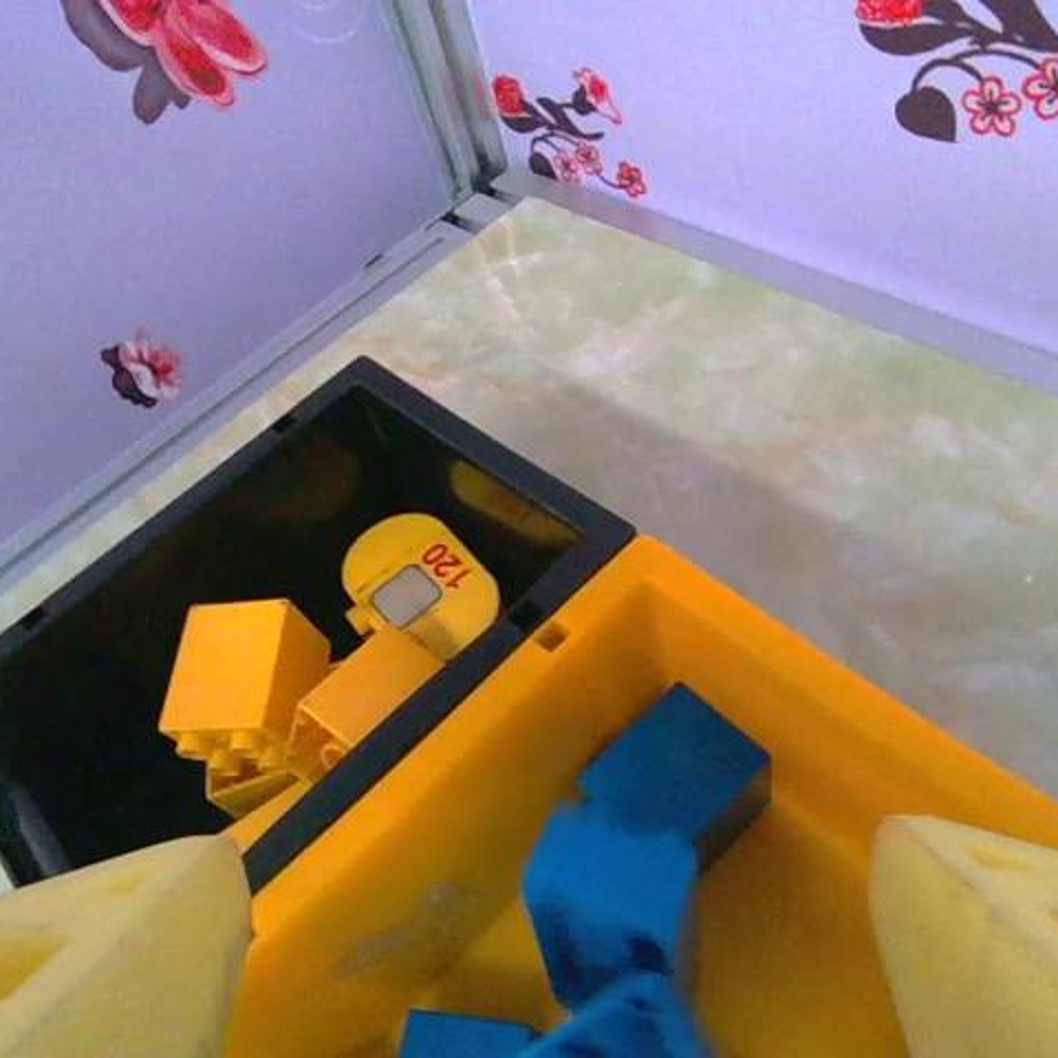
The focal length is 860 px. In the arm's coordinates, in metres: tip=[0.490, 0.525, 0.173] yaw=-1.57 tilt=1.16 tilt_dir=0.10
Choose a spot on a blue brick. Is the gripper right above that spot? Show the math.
Blue brick: at (638, 1019)
Where the gripper would land: (659, 1030)
Error right in the picture ≈ -0.004 m
Error up in the picture ≈ 0.002 m
Picture right, in the arm's axes = (cos(yaw), sin(yaw)) = (cos(-1.57), sin(-1.57)) = (0.001, -1.000)
Picture up, in the arm's axes = (-sin(yaw), cos(yaw)) = (1.000, 0.001)
Move = error right * picture right + error up * picture up = -0.004 * (0.001, -1.000) + 0.002 * (1.000, 0.001) = (0.002, 0.004) m
Goal = tip + move = (0.490, 0.525) + (0.002, 0.004) = (0.492, 0.529) m
Length of the move = sqrt(0.002^2 + 0.004^2) = 0.004 m
Lined up (within 0.02 m)? 0.004 < 0.02, so yes
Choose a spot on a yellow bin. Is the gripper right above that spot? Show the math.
Yellow bin: at (397, 915)
Where the gripper would land: (659, 1030)
Error right in the picture ≈ -0.059 m
Error up in the picture ≈ 0.028 m
Picture right, in the arm's axes = (cos(yaw), sin(yaw)) = (cos(-1.57), sin(-1.57)) = (0.001, -1.000)
Picture up, in the arm's axes = (-sin(yaw), cos(yaw)) = (1.000, 0.001)
Move = error right * picture right + error up * picture up = -0.059 * (0.001, -1.000) + 0.028 * (1.000, 0.001) = (0.028, 0.059) m
Goal = tip + move = (0.490, 0.525) + (0.028, 0.059) = (0.518, 0.584) m
Length of the move = sqrt(0.028^2 + 0.059^2) = 0.065 m
Lined up (within 0.02 m)? 0.065 >= 0.02, so no
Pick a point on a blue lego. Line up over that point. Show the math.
Blue lego: at (682, 772)
Where the gripper would land: (659, 1030)
Error right in the picture ≈ 0.008 m
Error up in the picture ≈ 0.061 m
Picture right, in the arm's axes = (cos(yaw), sin(yaw)) = (cos(-1.57), sin(-1.57)) = (0.001, -1.000)
Picture up, in the arm's axes = (-sin(yaw), cos(yaw)) = (1.000, 0.001)
Move = error right * picture right + error up * picture up = 0.008 * (0.001, -1.000) + 0.061 * (1.000, 0.001) = (0.061, -0.008) m
Goal = tip + move = (0.490, 0.525) + (0.061, -0.008) = (0.551, 0.517) m
Length of the move = sqrt(0.061^2 + (-0.008)^2) = 0.062 m
Lined up to begin with (within 0.02 m)? 0.062 >= 0.02, so no
